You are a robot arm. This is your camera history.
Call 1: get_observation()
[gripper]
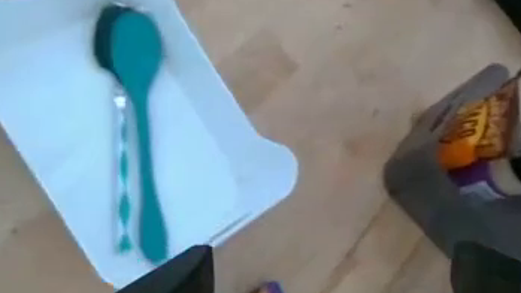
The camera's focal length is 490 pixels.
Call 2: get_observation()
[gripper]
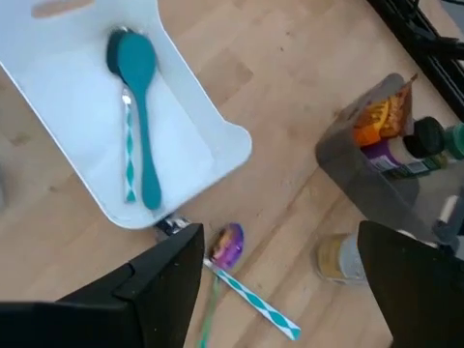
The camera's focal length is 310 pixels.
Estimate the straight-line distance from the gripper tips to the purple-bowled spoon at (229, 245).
The distance from the fingertips to the purple-bowled spoon at (229, 245) is 21.8 cm.
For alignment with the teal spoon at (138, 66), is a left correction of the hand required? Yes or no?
yes
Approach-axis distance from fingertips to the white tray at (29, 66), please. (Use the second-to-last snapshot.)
Counting only the direction the gripper points, the white tray at (29, 66) is ahead of the jaw tips by 23.8 cm.
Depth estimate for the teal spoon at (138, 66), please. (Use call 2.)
Looking through the camera, the teal spoon at (138, 66) is about 31.8 cm away.
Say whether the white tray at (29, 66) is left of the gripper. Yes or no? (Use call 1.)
yes
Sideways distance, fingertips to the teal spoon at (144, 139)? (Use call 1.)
The left-right offset of the teal spoon at (144, 139) with respect to the end effector is 11.2 cm left.
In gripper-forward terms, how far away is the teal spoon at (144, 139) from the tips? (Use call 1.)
The approach-axis offset between the TCP and the teal spoon at (144, 139) is 23.7 cm.
